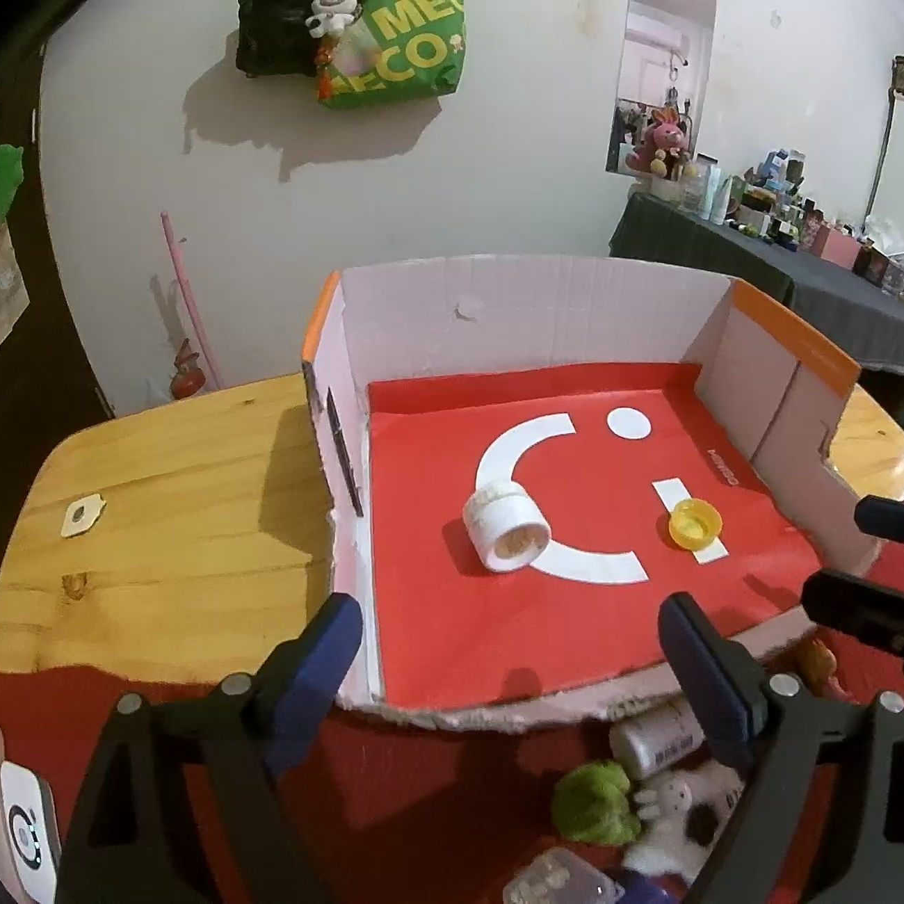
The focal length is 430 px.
- Suppose the image is cut in two down the middle and only the left piece is saved. Is the green plush near (596, 799) in the saved piece?
- No
- Which way does the yellow cap near (694, 522) slide in the picture if it's pulled away from the white jar near (505, 525), right or left?
- Right
- Does dragging the yellow cap near (694, 522) rightward take it away from the middle of the image?
- Yes
